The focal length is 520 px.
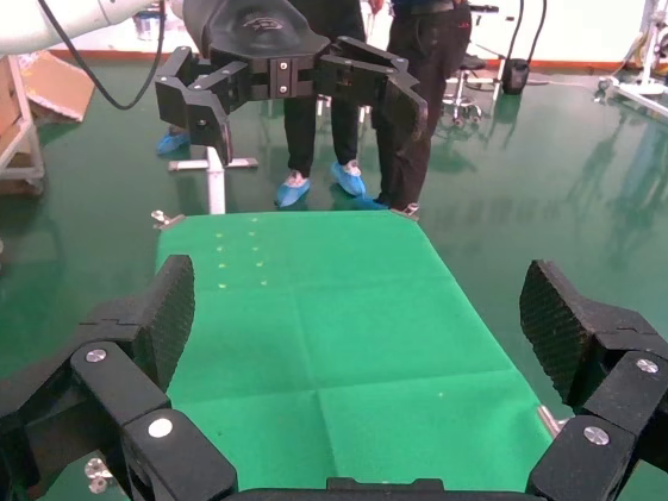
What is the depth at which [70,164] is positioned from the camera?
282.6 cm

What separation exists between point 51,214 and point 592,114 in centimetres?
398.9

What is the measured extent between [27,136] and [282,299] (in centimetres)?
191.8

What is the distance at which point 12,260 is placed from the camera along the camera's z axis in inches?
81.82

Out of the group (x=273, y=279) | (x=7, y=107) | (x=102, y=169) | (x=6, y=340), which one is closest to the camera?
(x=273, y=279)

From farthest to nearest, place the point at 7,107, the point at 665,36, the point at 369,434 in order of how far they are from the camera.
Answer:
1. the point at 665,36
2. the point at 7,107
3. the point at 369,434

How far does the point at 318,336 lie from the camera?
0.91 meters

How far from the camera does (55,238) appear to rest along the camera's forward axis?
2213 mm

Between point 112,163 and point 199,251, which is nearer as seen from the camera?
point 199,251

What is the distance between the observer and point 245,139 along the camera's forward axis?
3.31m

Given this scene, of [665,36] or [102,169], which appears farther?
[665,36]

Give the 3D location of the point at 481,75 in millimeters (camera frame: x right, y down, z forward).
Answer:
(1347, -1600, 4724)

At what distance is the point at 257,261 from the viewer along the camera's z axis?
1085 mm

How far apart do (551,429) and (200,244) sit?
2.485 feet

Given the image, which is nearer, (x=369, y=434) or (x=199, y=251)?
(x=369, y=434)

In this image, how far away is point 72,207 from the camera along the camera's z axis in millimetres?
2436

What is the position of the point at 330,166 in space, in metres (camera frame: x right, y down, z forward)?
(-0.022, -0.490, 3.007)

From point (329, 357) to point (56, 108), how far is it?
325.8 cm

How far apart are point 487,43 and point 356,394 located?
4.59 m

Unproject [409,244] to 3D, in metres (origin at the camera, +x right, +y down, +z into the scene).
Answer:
(0.166, -0.014, 1.158)

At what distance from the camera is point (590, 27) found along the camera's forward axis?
15.751 feet

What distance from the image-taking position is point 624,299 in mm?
2327

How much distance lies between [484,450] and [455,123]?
11.775ft
